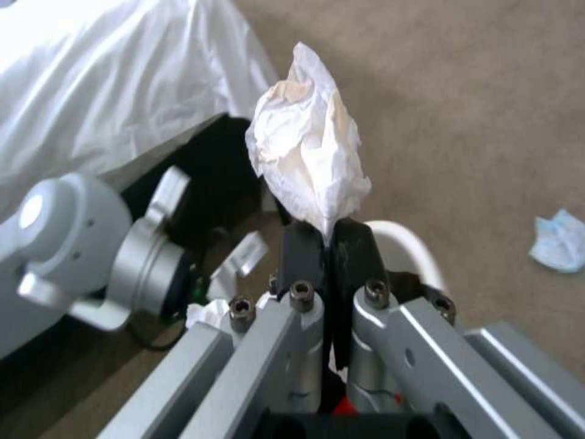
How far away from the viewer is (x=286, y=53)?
1450 mm

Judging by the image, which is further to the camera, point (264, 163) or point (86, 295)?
point (86, 295)

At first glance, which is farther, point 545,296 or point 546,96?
point 546,96

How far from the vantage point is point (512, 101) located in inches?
33.95

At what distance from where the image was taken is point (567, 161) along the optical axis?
2.335 feet

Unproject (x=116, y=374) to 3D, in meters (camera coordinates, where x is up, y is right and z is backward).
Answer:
(-0.320, -0.485, -0.816)

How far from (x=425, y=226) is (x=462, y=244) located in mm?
89

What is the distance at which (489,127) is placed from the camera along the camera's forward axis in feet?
2.755

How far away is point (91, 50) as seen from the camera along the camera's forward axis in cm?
52.1

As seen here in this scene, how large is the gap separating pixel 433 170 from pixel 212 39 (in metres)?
0.623

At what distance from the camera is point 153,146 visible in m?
0.570

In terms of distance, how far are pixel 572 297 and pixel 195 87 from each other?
2.575 feet

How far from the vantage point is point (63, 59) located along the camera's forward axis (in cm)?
51.1

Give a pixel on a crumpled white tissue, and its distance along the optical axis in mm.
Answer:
(308, 158), 118 mm

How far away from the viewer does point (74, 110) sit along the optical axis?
0.517 metres

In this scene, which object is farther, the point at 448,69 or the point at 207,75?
the point at 448,69

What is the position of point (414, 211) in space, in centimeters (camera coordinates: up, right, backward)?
(1.6, 31.9, -77.3)

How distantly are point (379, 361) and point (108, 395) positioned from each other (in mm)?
928
